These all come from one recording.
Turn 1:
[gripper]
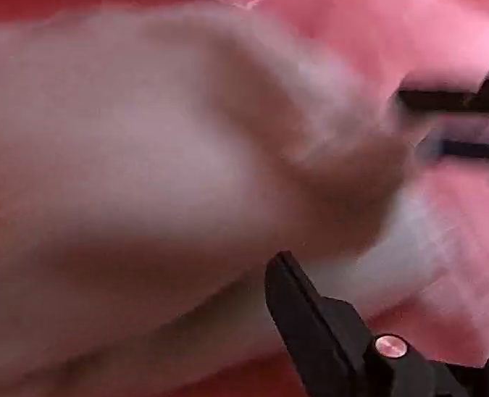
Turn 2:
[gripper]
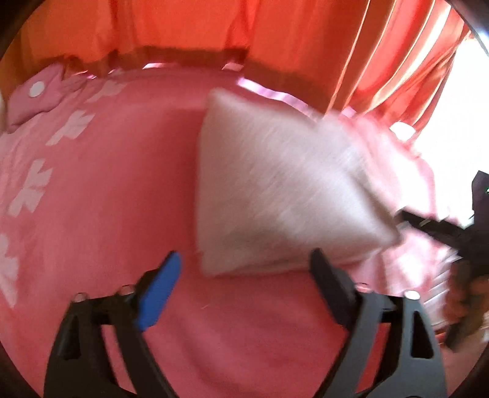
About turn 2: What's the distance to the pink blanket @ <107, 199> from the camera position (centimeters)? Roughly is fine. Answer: The pink blanket @ <107, 199> appears at a camera distance of 19 cm.
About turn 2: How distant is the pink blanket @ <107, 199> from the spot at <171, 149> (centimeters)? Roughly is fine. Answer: Measured point to point, the spot at <171, 149> and the pink blanket @ <107, 199> are 11 cm apart.
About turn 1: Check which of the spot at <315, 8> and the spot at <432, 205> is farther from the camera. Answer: Given the spot at <315, 8> and the spot at <432, 205>, the farther one from the lens is the spot at <315, 8>.
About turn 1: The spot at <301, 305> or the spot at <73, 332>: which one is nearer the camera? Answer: The spot at <301, 305> and the spot at <73, 332> differ in depth, and the closer of them is the spot at <301, 305>.
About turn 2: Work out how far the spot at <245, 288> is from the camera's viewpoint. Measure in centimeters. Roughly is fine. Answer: Measured from the camera, the spot at <245, 288> is 18 cm away.
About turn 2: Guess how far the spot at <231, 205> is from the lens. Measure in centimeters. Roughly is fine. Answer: The spot at <231, 205> lies at roughly 16 cm from the camera.
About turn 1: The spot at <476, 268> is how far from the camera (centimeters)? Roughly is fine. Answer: The estimated depth of the spot at <476, 268> from the camera is 28 cm.
